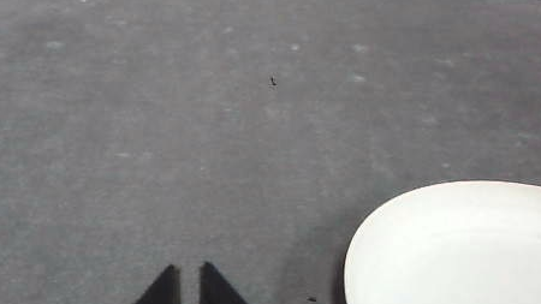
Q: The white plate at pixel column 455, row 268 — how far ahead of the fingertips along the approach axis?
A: 15 centimetres
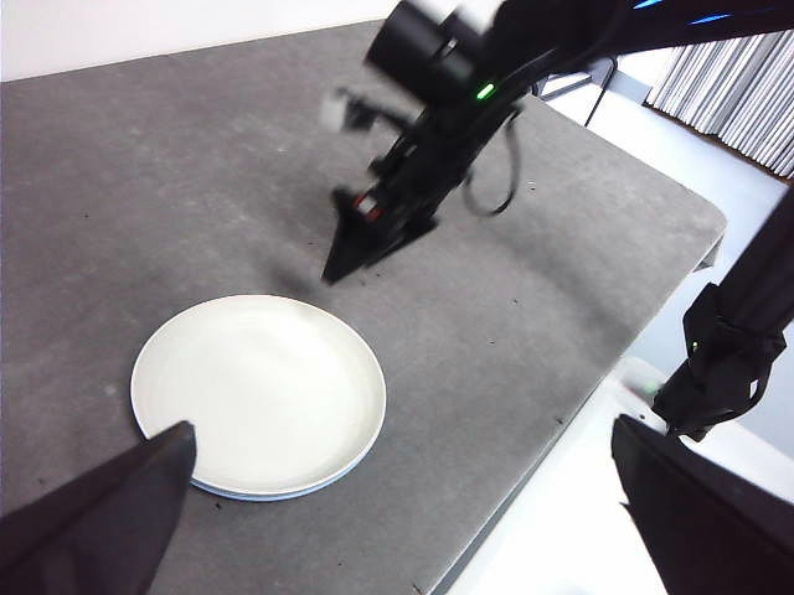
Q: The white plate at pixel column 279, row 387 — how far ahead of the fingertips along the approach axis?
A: 34 centimetres
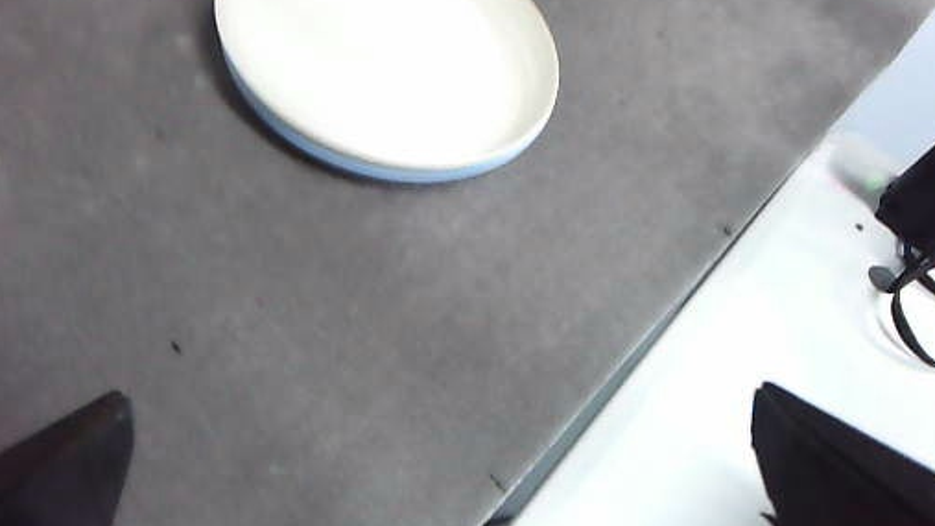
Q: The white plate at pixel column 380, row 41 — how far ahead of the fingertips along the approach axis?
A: 41 centimetres
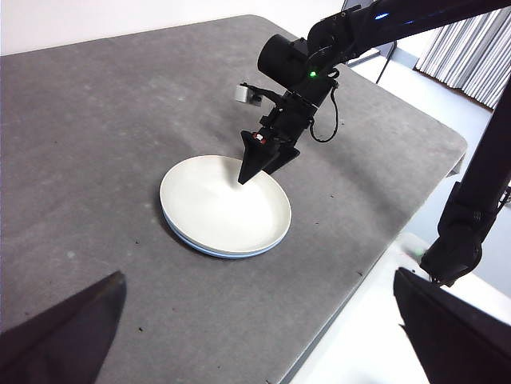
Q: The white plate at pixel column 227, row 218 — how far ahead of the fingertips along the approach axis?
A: 40 centimetres
